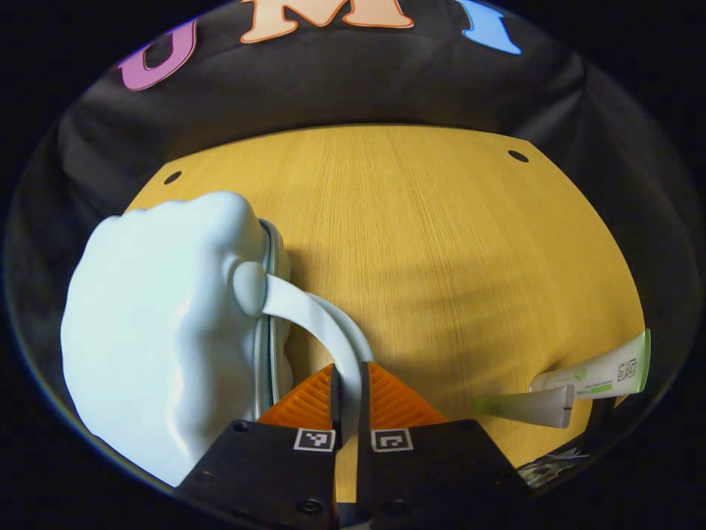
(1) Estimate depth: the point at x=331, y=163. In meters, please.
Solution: Roughly 0.384 m.
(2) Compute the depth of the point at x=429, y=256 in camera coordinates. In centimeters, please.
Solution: About 26.1 cm from the camera.
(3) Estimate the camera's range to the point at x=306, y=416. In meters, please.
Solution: Maybe 0.084 m.
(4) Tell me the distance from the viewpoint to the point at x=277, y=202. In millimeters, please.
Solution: I'd say 329 mm.
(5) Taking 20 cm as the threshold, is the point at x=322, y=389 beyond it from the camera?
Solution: nope
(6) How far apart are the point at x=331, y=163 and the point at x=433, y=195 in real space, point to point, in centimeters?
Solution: Best guess: 19.2 cm.
